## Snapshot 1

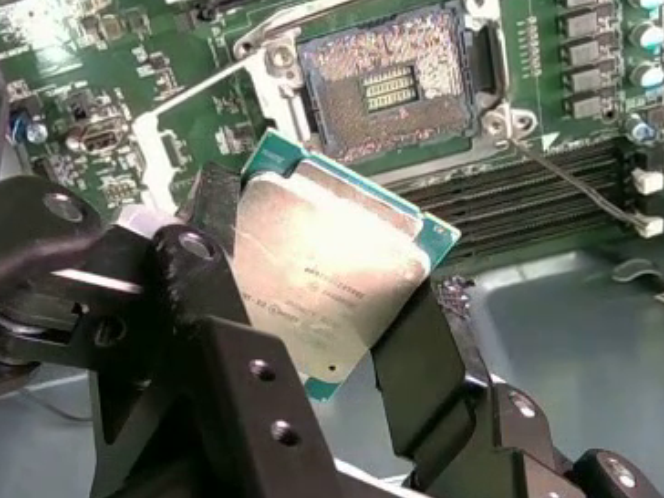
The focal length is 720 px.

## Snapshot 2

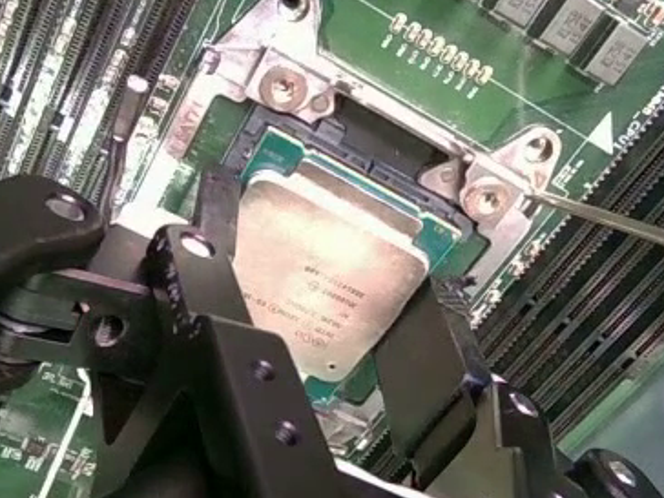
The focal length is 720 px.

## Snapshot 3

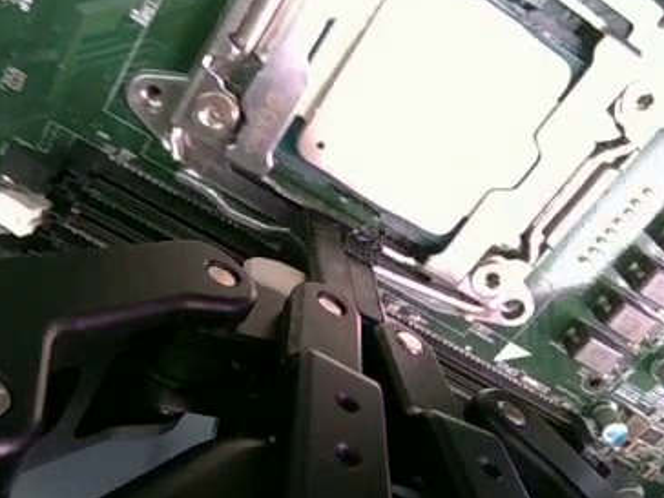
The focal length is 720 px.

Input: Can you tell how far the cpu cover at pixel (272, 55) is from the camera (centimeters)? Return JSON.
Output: {"answer_cm": 13.7}
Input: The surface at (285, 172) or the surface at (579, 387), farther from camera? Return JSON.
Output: {"answer": "surface at (579, 387)"}
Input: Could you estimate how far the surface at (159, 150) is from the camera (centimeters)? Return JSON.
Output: {"answer_cm": 15.1}
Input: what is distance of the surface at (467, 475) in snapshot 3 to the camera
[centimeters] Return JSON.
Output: {"answer_cm": 8.9}
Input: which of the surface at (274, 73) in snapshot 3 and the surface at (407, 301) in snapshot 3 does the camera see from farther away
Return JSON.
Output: {"answer": "surface at (407, 301) in snapshot 3"}
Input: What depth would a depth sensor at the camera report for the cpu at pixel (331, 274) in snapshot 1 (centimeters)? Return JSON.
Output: {"answer_cm": 14.7}
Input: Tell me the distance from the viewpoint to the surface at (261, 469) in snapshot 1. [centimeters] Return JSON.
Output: {"answer_cm": 7.2}
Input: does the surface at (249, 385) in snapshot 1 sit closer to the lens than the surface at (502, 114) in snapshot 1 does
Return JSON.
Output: {"answer": true}
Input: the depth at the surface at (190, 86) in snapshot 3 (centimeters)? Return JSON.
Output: {"answer_cm": 14.1}
